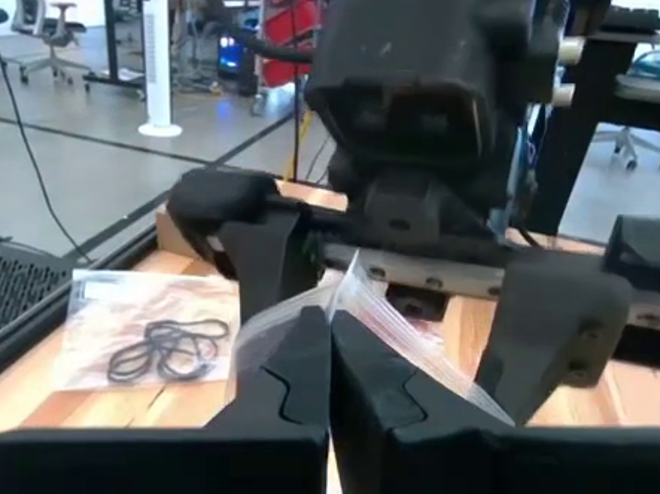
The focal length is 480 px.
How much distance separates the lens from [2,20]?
168.81 inches

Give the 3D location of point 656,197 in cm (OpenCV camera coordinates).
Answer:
(208.1, -32.0, 329.9)

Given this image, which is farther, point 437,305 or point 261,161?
point 261,161

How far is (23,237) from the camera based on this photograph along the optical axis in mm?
2016

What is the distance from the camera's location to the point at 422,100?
13.1cm

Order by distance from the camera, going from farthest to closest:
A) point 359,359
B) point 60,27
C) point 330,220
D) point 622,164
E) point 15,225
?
point 60,27
point 622,164
point 15,225
point 330,220
point 359,359

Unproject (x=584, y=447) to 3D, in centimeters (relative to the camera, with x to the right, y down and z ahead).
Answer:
(1.8, 1.5, 3.7)

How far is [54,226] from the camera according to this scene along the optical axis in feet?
6.99

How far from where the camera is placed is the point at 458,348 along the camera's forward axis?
1.584ft

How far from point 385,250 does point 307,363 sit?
104 mm

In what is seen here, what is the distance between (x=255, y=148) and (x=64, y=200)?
4.743 ft

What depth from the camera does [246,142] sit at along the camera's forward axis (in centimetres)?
354.1

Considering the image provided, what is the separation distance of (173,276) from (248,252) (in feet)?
1.22

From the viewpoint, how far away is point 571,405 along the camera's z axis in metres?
0.44

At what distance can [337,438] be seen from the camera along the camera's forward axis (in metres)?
0.09

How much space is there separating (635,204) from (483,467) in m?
3.59

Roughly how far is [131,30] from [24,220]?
9.516 feet

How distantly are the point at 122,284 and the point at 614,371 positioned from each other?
48.8 cm

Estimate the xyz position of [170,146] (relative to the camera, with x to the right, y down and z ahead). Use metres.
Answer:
(-1.120, -0.706, 3.291)

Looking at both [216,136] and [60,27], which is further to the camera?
[60,27]

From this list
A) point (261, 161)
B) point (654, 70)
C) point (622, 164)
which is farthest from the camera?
point (622, 164)

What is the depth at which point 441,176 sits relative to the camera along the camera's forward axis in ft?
0.53

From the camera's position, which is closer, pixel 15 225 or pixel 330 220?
pixel 330 220
